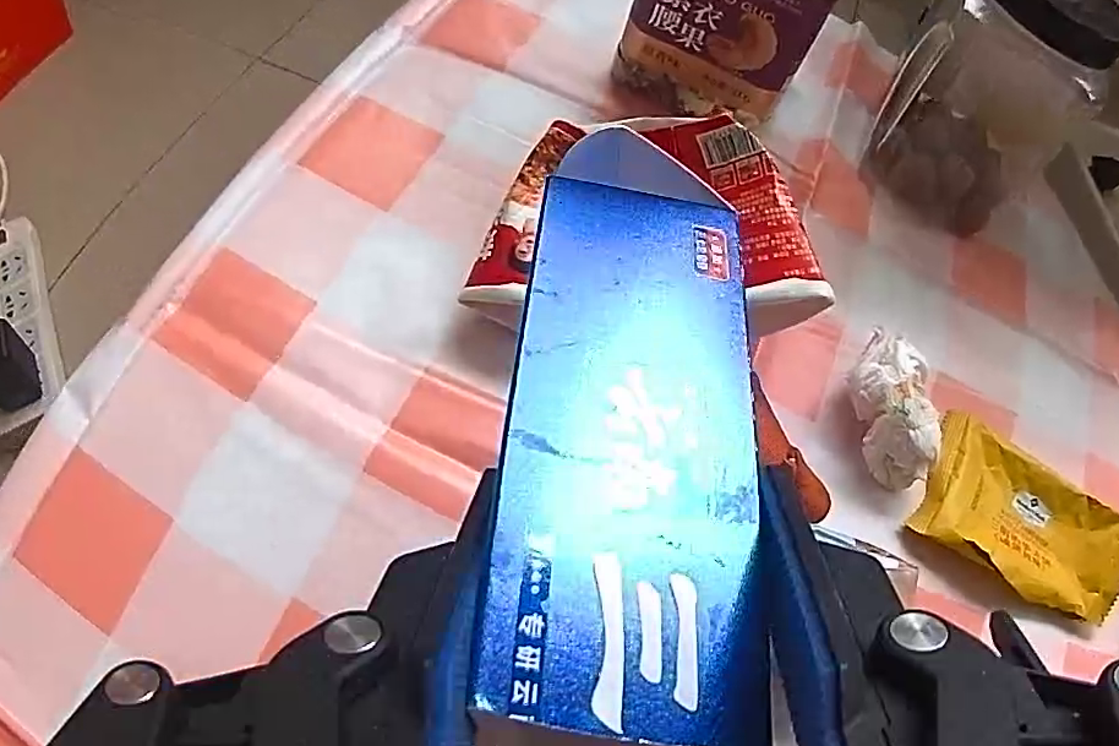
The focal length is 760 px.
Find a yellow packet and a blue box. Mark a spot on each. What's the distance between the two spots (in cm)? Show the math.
Yellow packet: at (1063, 548), depth: about 32.4 cm
Blue box: at (621, 642), depth: about 9.3 cm
Difference in the image plane: about 23.2 cm
Depth difference = 32.4 - 9.3 = 23.1 cm
Straight-line distance = sqrt(difference in the image plane^2 + depth difference^2) = sqrt(23.2^2 + 23.1^2) = 32.7 cm
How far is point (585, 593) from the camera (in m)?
0.097
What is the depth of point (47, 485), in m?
0.234
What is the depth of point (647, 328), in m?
0.127
